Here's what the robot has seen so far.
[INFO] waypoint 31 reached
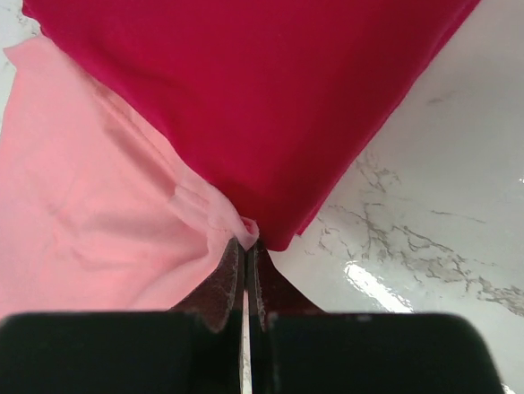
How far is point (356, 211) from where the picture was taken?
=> roughly 17.7 cm
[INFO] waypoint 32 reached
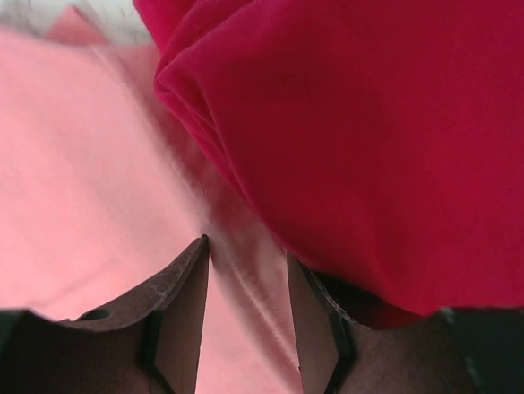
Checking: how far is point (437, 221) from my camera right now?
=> roughly 11.4 cm
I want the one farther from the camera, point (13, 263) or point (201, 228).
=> point (13, 263)
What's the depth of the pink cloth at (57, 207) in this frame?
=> roughly 17.9 cm
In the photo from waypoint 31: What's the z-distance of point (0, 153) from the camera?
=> roughly 34.0 cm
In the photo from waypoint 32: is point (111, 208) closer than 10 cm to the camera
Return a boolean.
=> false
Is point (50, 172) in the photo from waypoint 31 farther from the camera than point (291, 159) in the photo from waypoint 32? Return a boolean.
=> true
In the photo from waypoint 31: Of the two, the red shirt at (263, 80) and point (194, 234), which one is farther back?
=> point (194, 234)
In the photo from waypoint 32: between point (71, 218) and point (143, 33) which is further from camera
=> point (71, 218)
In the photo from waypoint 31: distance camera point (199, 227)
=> roughly 20.7 cm
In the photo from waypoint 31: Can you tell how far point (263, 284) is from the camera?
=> roughly 9.4 cm
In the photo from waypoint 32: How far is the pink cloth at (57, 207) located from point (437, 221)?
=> roughly 17.6 cm
